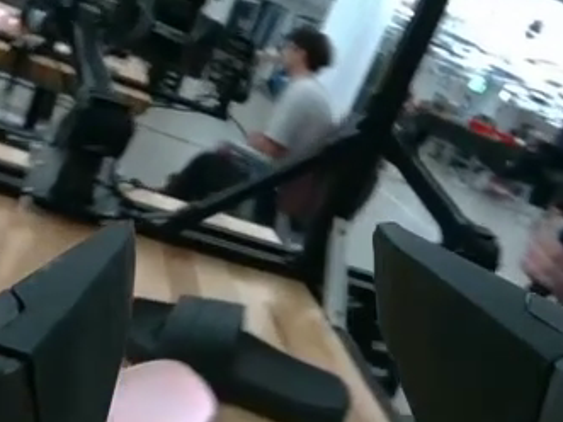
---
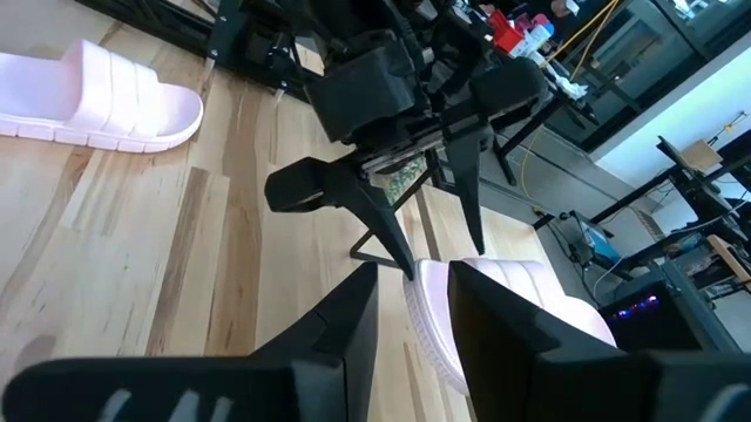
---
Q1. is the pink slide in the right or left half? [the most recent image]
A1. Left

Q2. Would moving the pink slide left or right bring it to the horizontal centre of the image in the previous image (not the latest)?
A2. Right

